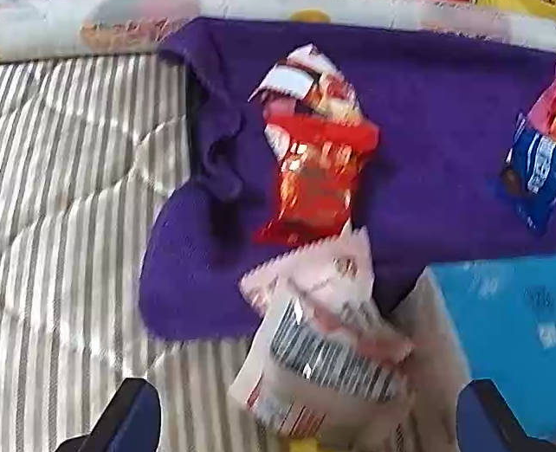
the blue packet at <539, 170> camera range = 11.2 inches.
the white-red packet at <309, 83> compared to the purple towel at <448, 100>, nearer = The white-red packet.
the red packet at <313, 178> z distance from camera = 10.1 inches.
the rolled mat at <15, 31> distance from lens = 12.6 inches.
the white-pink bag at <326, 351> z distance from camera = 7.7 inches.
